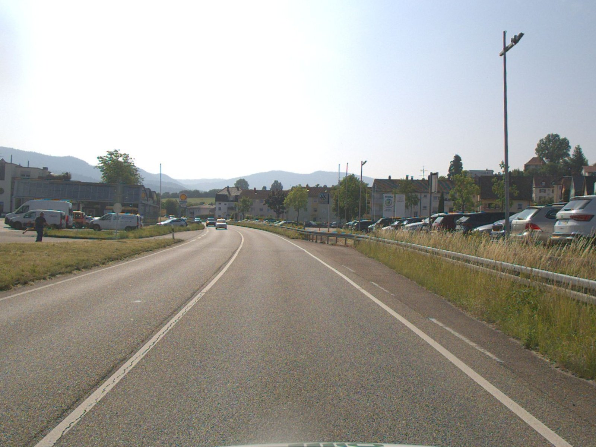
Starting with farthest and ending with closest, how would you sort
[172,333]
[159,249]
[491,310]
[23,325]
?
[159,249], [491,310], [23,325], [172,333]

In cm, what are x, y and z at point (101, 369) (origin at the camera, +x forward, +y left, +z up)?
(627, 203, -144)

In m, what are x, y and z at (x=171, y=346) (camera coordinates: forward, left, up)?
(7.49, 1.57, -1.46)

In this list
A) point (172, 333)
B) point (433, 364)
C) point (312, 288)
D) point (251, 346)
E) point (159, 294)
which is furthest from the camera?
point (312, 288)

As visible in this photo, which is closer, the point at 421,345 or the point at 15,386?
the point at 15,386

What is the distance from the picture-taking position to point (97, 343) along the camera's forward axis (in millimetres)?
7696

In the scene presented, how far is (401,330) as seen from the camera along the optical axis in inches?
341

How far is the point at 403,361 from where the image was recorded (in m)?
6.79

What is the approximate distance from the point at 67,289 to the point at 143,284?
73.8 inches

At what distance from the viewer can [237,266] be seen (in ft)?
67.9

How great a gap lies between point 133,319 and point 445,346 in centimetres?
486

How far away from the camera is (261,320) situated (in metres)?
9.42

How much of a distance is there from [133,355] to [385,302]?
6084 millimetres

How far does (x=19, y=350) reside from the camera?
23.9 feet

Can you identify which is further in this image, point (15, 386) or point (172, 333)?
point (172, 333)

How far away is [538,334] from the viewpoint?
787 centimetres

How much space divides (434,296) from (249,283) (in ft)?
15.2

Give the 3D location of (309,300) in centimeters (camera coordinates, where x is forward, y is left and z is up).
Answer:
(1204, -23, -146)

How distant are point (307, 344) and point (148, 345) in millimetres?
1970

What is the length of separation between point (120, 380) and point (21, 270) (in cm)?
1085

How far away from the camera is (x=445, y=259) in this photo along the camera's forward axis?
47.7 ft

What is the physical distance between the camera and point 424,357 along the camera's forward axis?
694cm

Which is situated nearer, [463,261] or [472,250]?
[463,261]
